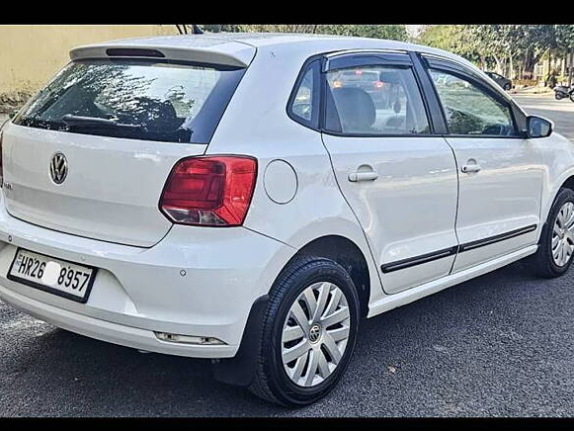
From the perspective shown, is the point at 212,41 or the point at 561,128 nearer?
the point at 212,41

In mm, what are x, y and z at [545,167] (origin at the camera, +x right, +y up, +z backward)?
(1799, 333, -4742)

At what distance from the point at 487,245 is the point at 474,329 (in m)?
0.54

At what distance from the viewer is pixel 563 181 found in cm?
497

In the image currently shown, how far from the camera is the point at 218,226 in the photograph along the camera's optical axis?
273cm

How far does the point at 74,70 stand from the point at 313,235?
1.49m

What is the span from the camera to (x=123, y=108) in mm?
2990

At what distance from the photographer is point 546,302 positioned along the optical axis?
461cm

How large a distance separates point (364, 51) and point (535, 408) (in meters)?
1.96

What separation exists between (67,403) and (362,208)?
5.36 ft

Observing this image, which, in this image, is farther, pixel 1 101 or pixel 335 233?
pixel 1 101

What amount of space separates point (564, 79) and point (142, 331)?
47051 mm

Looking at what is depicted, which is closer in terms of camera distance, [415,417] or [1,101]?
[415,417]

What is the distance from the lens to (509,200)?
4.38 metres

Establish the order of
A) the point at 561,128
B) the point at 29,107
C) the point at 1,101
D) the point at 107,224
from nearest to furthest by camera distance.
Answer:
1. the point at 107,224
2. the point at 29,107
3. the point at 1,101
4. the point at 561,128

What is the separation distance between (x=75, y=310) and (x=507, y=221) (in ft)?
9.21

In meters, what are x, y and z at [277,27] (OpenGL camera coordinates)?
(-0.34, 6.52, -23.62)

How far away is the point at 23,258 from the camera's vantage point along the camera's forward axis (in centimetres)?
310

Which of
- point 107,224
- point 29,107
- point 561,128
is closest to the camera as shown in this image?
point 107,224

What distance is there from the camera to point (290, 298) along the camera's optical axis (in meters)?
2.95

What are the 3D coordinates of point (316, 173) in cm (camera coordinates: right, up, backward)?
(13, 19, -305)

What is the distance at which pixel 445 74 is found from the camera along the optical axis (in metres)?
4.04

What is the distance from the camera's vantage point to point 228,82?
2931mm
